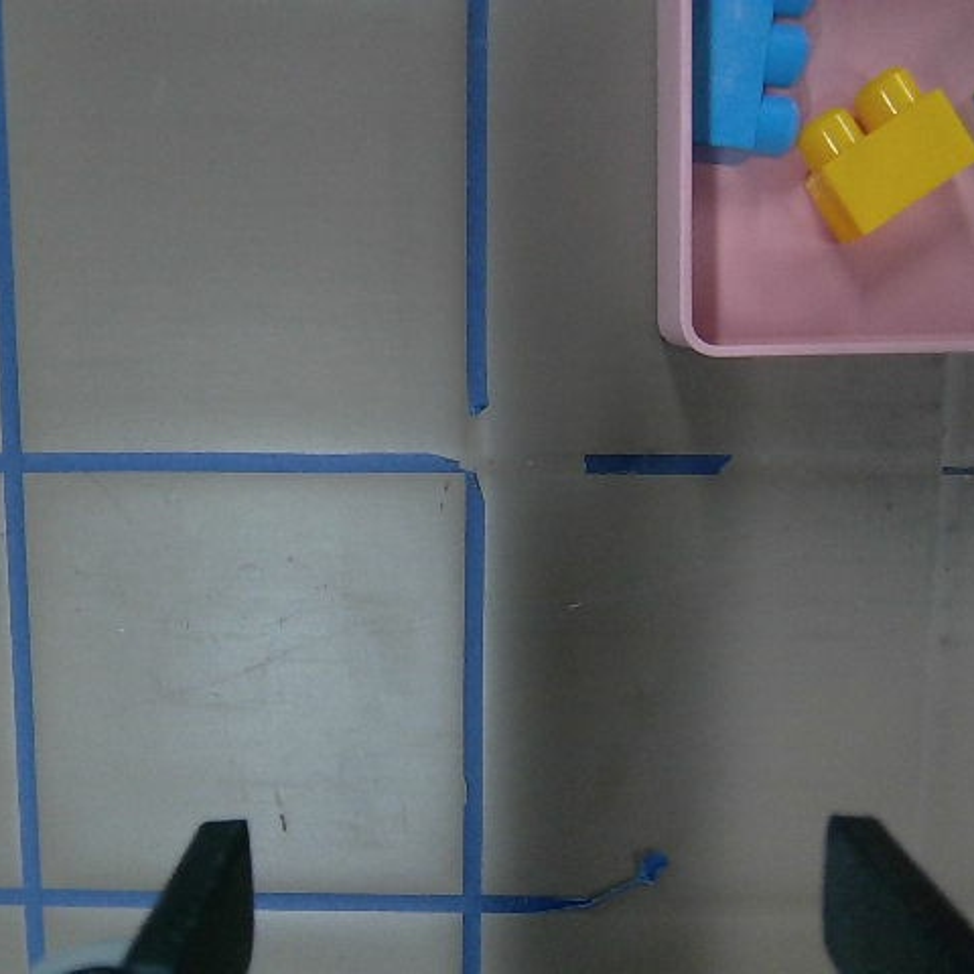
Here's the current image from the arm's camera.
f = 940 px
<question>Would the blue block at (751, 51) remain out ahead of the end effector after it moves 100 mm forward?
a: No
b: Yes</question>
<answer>b</answer>
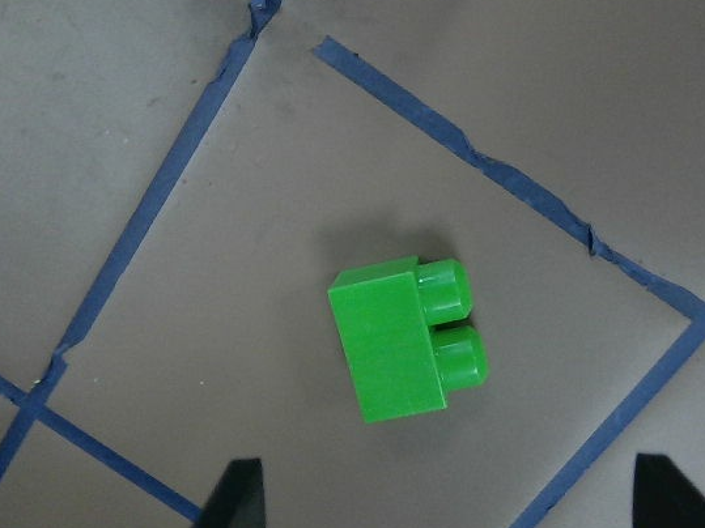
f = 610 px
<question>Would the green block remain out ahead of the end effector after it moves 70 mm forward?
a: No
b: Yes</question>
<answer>b</answer>
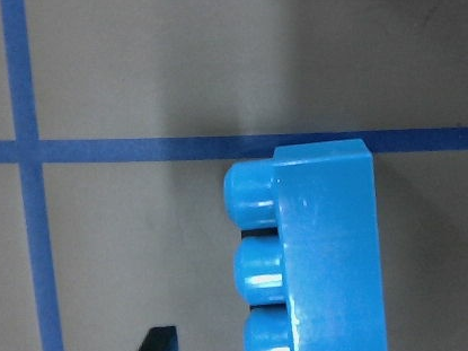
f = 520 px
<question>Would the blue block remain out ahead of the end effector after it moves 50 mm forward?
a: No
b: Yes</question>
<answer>a</answer>
